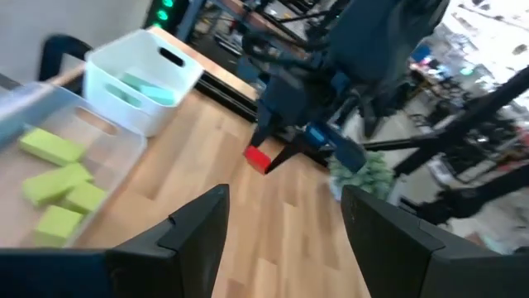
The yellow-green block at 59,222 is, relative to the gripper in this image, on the left.
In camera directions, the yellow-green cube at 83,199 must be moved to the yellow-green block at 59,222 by 0.6 centimeters left, 1.9 centimeters down and 2.6 centimeters back.
